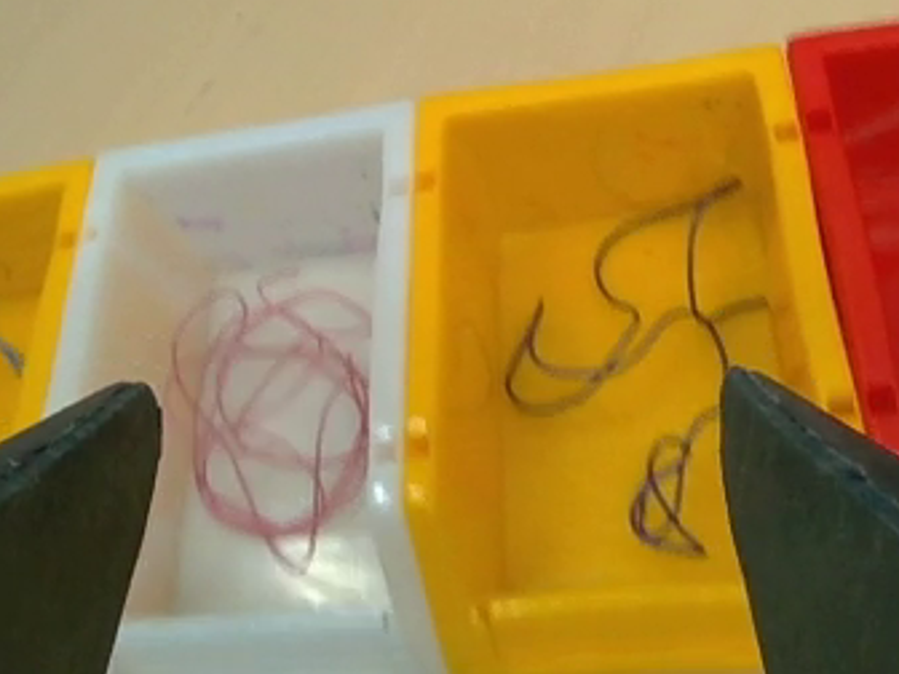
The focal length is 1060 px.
- If you stood in front of the camera looking at it, would the white bin seen at (196, 223) be on your right?
- yes
- Suppose the yellow plastic bin seen at (614, 223) and a cup placed at the exact middle of the image trade positions. Which way does the cup travel, left or right?
- right
